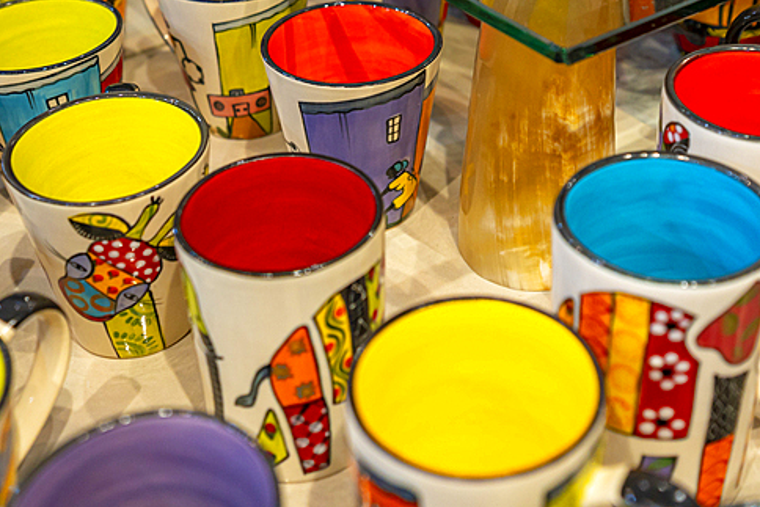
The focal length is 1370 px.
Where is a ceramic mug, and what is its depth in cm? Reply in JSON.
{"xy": [686, 306], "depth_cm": 46.1}
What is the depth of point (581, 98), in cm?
61.4
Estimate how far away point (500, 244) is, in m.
0.630
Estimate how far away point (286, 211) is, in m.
0.582
